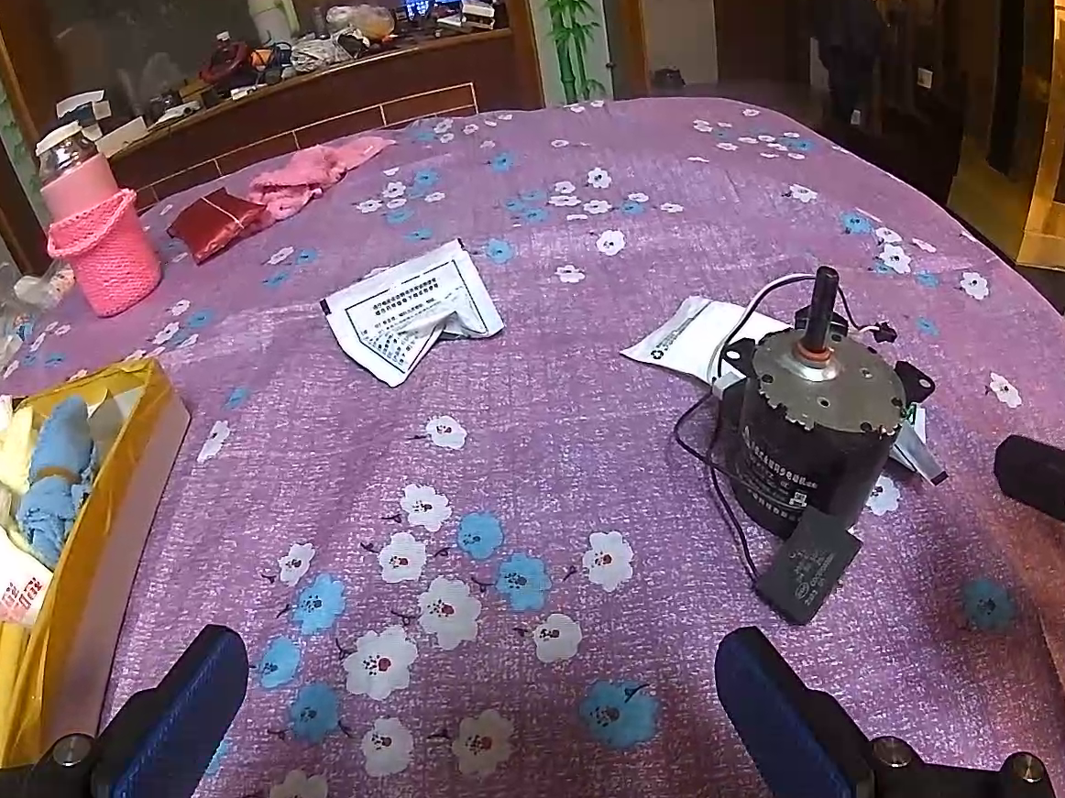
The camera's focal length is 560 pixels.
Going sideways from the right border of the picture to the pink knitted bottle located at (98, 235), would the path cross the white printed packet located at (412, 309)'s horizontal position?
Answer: Yes
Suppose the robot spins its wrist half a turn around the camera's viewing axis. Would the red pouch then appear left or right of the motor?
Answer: Right
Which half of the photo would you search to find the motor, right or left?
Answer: Right
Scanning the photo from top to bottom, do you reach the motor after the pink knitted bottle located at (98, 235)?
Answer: Yes
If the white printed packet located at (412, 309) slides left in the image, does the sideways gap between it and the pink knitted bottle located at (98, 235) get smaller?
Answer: Yes
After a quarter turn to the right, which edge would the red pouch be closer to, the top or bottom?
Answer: Top
